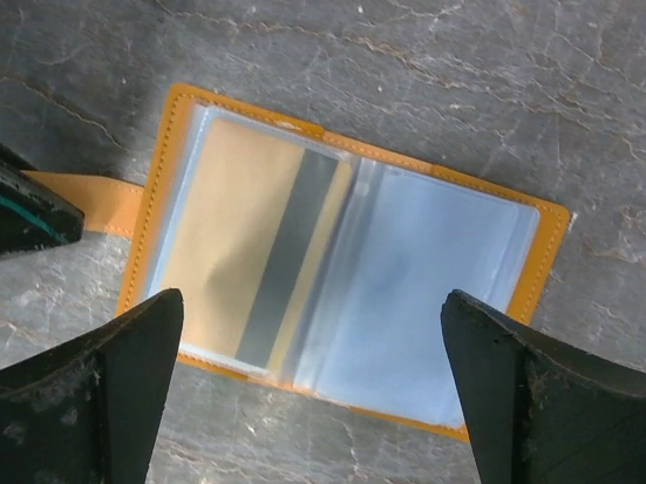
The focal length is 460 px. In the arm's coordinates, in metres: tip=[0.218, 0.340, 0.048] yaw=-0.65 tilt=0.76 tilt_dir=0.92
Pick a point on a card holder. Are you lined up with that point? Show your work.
Card holder: at (314, 246)
Spot straight below the gripper: (310, 285)
Offset right in the picture ~ 0.001 m
Offset up in the picture ~ 0.015 m
Picture right, in the arm's axes = (cos(yaw), sin(yaw)) = (cos(-0.65), sin(-0.65)) = (0.796, -0.605)
Picture up, in the arm's axes = (-sin(yaw), cos(yaw)) = (0.605, 0.796)
Move = offset right * picture right + offset up * picture up = 0.001 * (0.796, -0.605) + 0.015 * (0.605, 0.796) = (0.010, 0.011) m
Goal = tip + move = (0.218, 0.340) + (0.010, 0.011) = (0.228, 0.351) m
Length of the move = sqrt(0.010**2 + 0.011**2) = 0.015 m
Lined up (within 0.02 m)? 0.015 < 0.02, so yes
